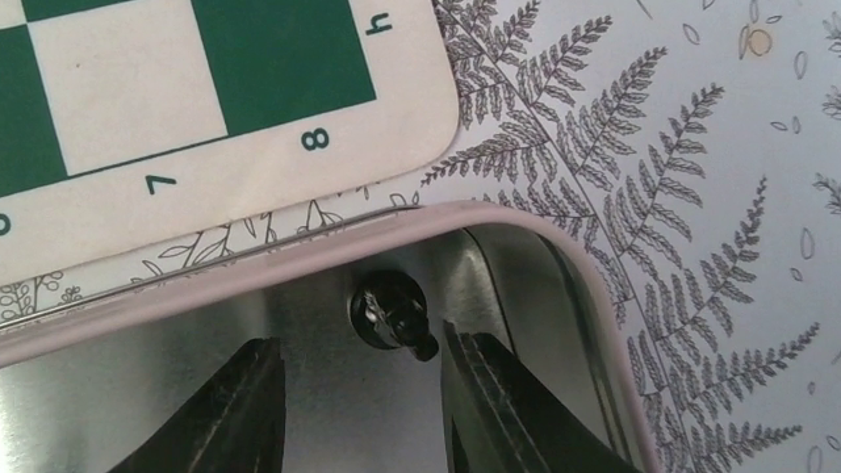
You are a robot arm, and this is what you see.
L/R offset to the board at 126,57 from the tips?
left: 5.9 cm

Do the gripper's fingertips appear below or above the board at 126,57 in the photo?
below

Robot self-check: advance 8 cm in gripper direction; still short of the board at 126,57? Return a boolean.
false

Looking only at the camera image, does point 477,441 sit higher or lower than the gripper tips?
lower

